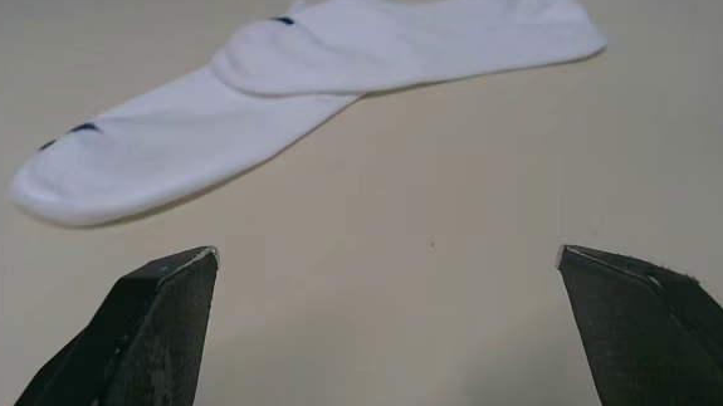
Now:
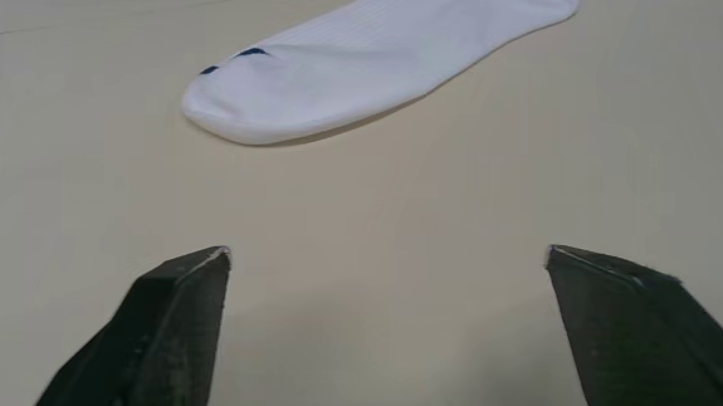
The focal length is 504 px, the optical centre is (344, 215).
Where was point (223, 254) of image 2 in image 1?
on the gripper
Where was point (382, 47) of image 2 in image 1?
[233, 109]
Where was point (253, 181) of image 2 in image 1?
[72, 269]
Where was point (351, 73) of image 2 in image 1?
[194, 141]
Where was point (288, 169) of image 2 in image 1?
[112, 251]
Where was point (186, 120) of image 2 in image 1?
[17, 203]
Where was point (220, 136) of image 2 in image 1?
[49, 219]
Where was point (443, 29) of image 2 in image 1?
[296, 87]
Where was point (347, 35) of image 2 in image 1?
[199, 99]
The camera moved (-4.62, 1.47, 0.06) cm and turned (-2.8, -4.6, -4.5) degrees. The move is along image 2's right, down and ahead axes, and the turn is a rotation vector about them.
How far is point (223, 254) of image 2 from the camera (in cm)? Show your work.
In image 1: it moves with the camera, so can't triangulate
Depth by eye ≈ 9.5 cm
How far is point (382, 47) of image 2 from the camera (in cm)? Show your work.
In image 1: (233, 109)
Lens distortion: small
Without the rotation = (233, 109) rotated by (2.8, 4.6, 4.5) degrees = (283, 78)
Shift in x = 283 - 382 = -99 px
Pixels from centre = 283 - 344 = -61 px
Depth = (focal length · move right - pixels from centre · move ahead) / shift = (504 · (-4.62) - (-61) · 0.06) / (-99) = (-2328.48 - (-3.66)) / (-99) = -2324.82 / (-99) = 23.5 cm
